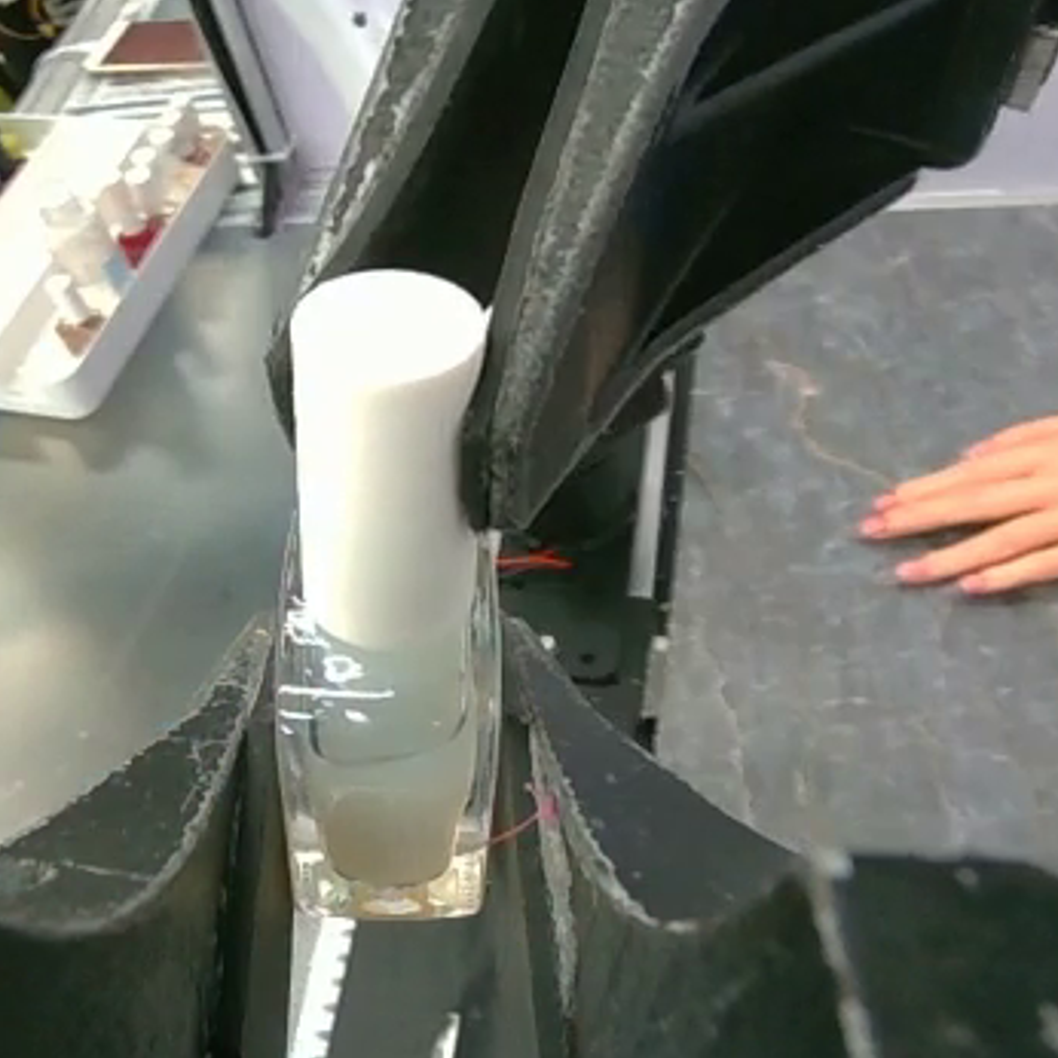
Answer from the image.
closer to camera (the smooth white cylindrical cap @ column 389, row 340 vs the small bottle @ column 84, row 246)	The smooth white cylindrical cap.
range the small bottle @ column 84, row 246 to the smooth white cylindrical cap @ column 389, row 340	72 centimeters.
